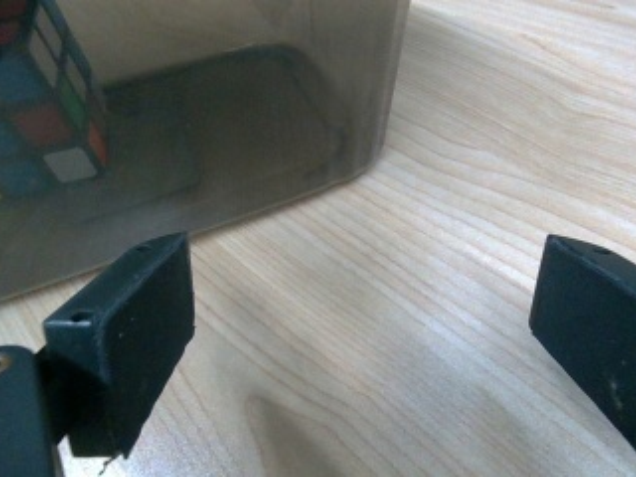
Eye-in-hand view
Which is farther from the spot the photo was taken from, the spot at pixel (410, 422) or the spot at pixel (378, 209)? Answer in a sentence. Of the spot at pixel (410, 422) and the spot at pixel (378, 209), the more distant from the viewpoint is the spot at pixel (378, 209).
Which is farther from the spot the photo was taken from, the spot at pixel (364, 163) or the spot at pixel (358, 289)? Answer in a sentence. Of the spot at pixel (364, 163) and the spot at pixel (358, 289), the more distant from the viewpoint is the spot at pixel (364, 163).
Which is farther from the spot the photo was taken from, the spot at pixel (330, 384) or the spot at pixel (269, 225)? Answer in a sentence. Of the spot at pixel (330, 384) and the spot at pixel (269, 225), the more distant from the viewpoint is the spot at pixel (269, 225).
